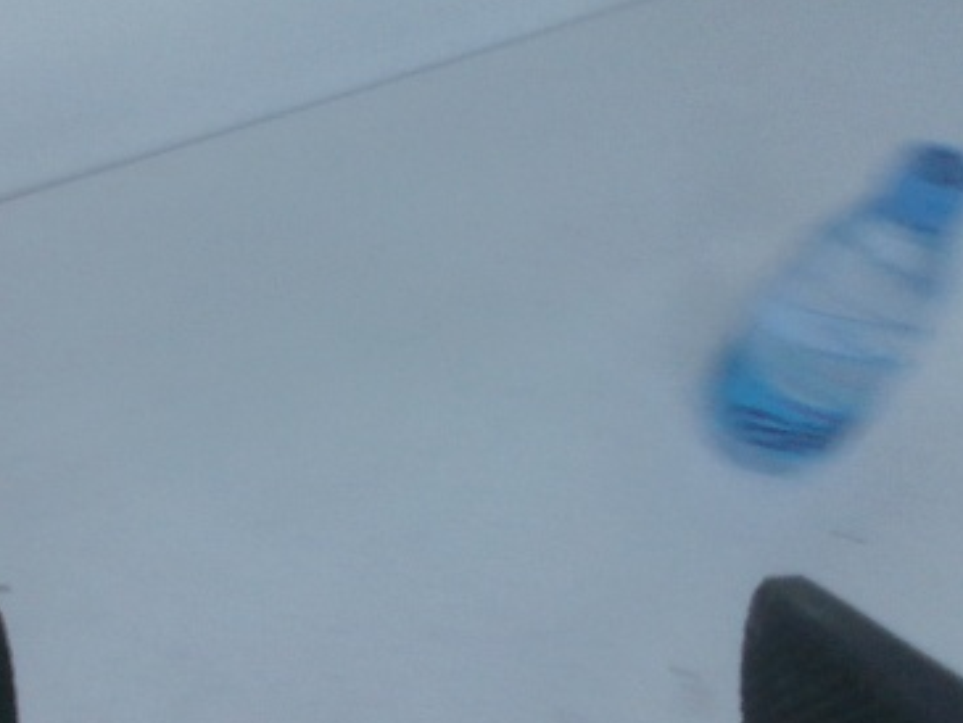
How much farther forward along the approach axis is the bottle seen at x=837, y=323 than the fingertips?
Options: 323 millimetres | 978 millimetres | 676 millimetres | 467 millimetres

323 millimetres

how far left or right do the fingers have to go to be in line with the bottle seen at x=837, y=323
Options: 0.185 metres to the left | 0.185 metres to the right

0.185 metres to the right

